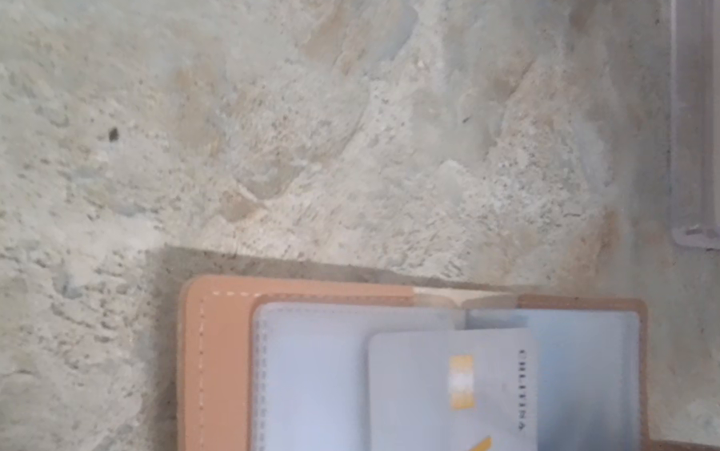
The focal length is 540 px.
**Question:** Given the spot at (x=506, y=277) and the spot at (x=588, y=109), return the one closer to the camera.
**Answer:** The spot at (x=506, y=277)

**Question:** How far is the spot at (x=339, y=287) from me, looking through this camera, in cm?
**Answer:** 11.3 cm

**Question:** Check whether the spot at (x=676, y=193) lies at a greater depth than the spot at (x=619, y=427). Reply YES or NO.
**Answer:** YES

